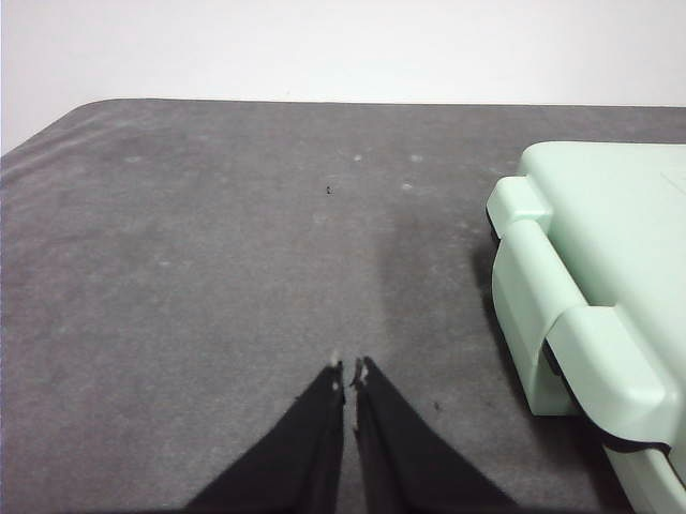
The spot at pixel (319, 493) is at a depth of 3 in.
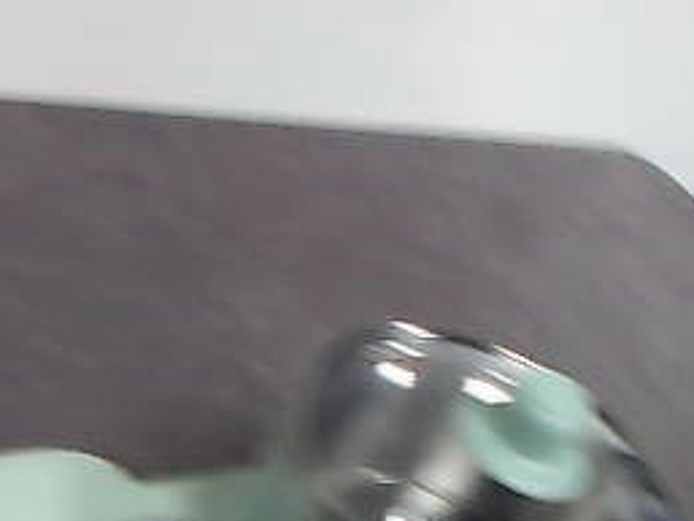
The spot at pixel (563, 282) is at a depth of 36 in.
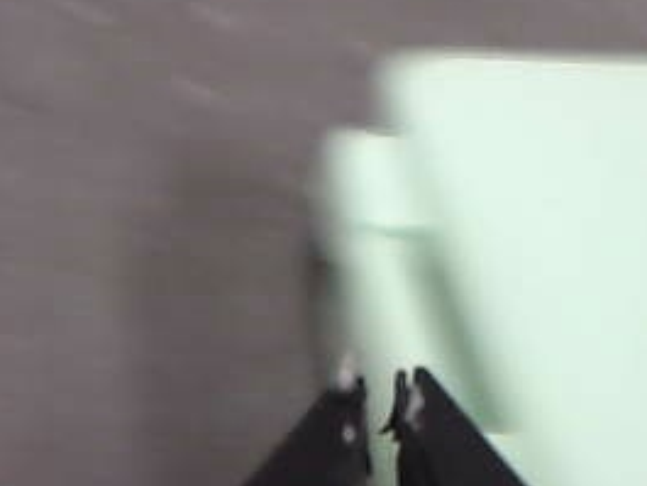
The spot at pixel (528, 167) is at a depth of 14 in.
